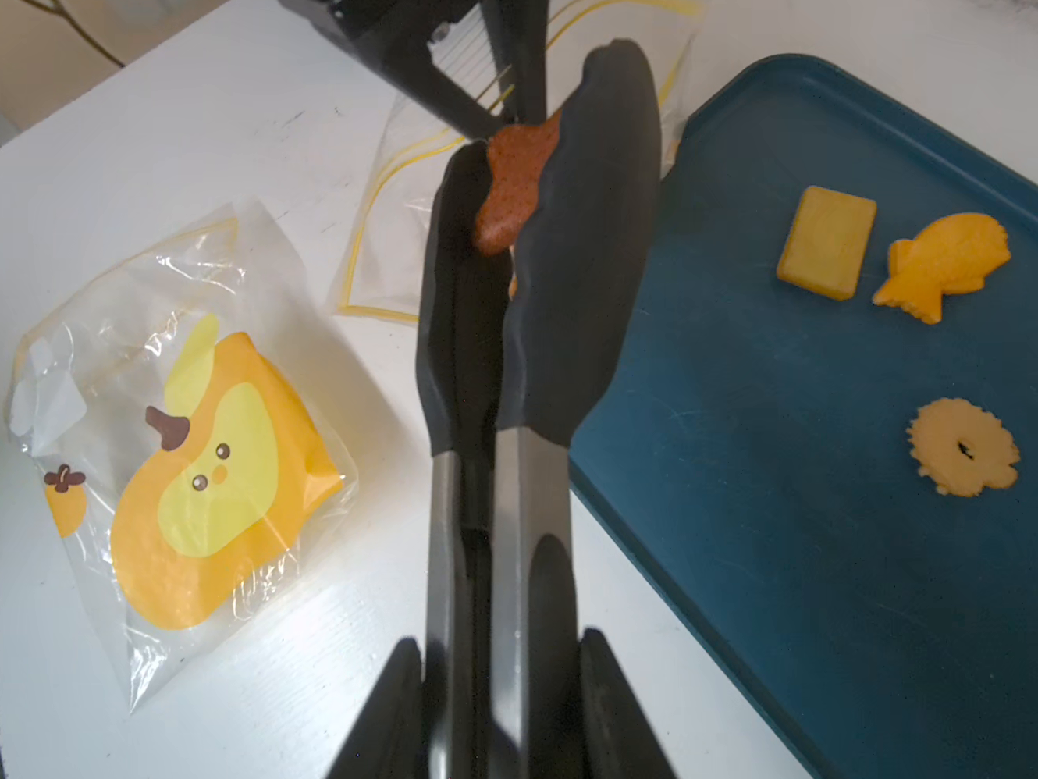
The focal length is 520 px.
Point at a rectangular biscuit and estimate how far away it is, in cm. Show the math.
Pixel: (826, 250)
Edge pixels: (813, 292), (839, 192)
Apparent size = √((839 − 813)² + (292 − 192)²) = 103 px
True size ≈ 5.5 cm
Distance = focal length × true size / apparent size = 520 × 5.5 / 103 = 27.8 cm
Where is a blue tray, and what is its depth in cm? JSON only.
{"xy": [865, 598], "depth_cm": 22.4}
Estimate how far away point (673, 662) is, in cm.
23.0
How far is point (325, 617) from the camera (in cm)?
26.0
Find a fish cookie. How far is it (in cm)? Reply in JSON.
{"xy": [943, 261], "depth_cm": 25.0}
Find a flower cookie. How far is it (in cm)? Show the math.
Pixel: (966, 447)
Edge pixels: (915, 458), (1011, 434)
Apparent size = √((1011 − 915)² + (458 − 434)²) = 99 px
True size ≈ 4.3 cm
Distance = focal length × true size / apparent size = 520 × 4.3 / 99 = 22.6 cm
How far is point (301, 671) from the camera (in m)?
0.254
